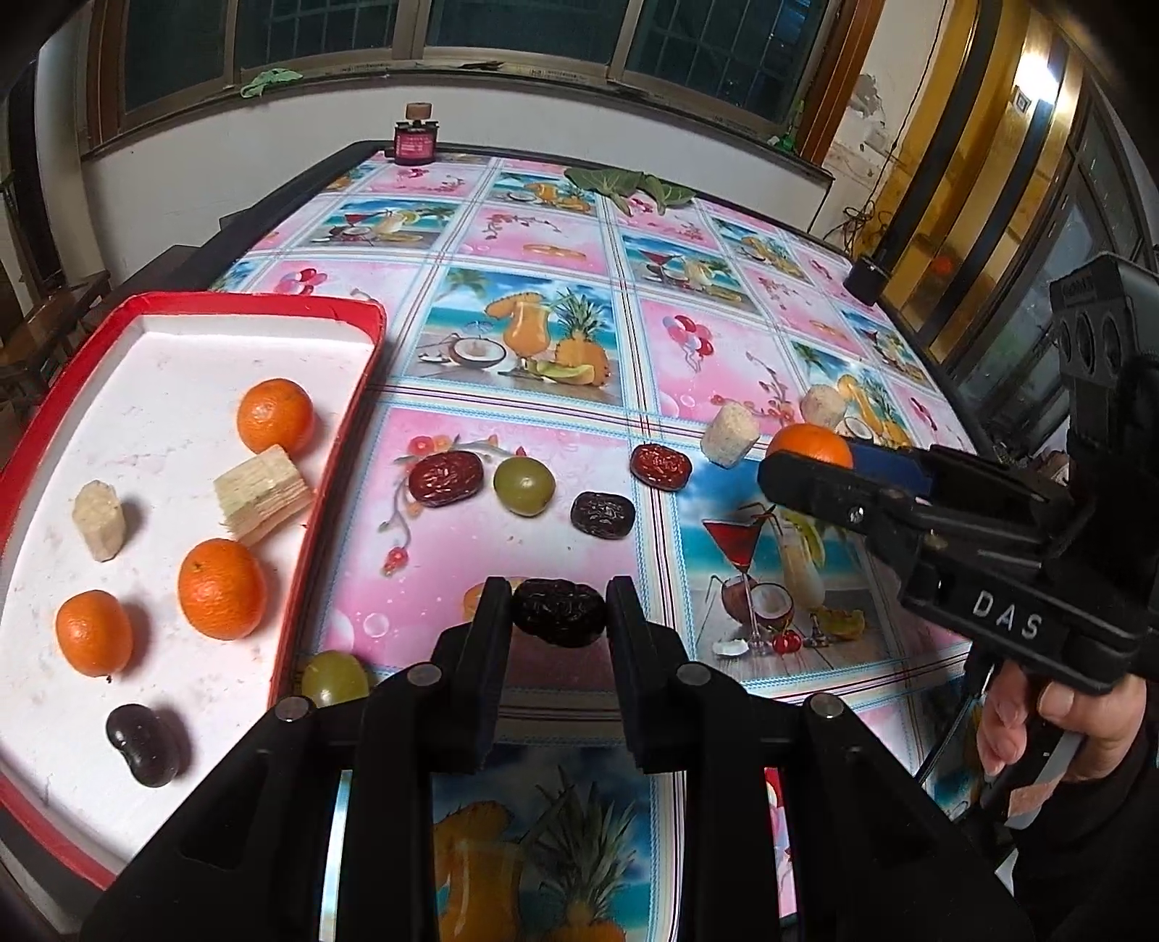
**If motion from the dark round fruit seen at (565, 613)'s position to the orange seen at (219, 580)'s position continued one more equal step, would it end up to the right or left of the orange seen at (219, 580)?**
Left

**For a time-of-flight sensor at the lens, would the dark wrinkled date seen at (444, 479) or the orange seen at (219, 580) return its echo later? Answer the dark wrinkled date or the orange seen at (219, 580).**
The dark wrinkled date

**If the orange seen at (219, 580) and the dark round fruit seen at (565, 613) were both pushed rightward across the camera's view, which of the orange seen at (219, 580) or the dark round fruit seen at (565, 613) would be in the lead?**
The dark round fruit

